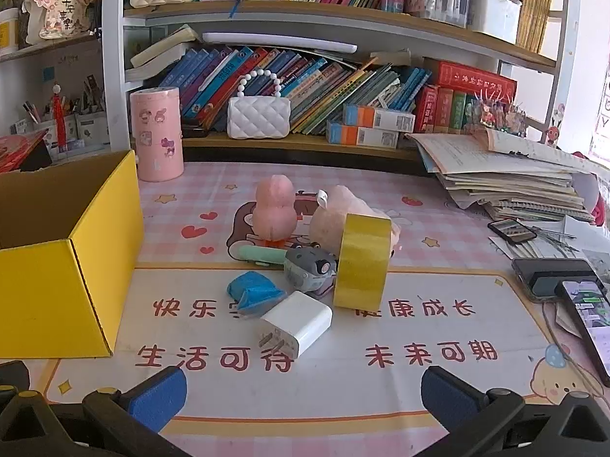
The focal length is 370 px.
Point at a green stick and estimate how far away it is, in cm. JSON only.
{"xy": [262, 255], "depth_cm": 39.3}
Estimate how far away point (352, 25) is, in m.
0.640
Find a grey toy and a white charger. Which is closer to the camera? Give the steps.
Grey toy: pixel (311, 267), depth ≈ 33.5 cm
White charger: pixel (297, 323), depth ≈ 30.0 cm
Depths: 30.0 < 33.5
Closer: white charger
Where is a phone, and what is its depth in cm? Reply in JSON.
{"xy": [601, 330], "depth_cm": 32.2}
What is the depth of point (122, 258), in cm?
34.1
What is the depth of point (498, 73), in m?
0.797
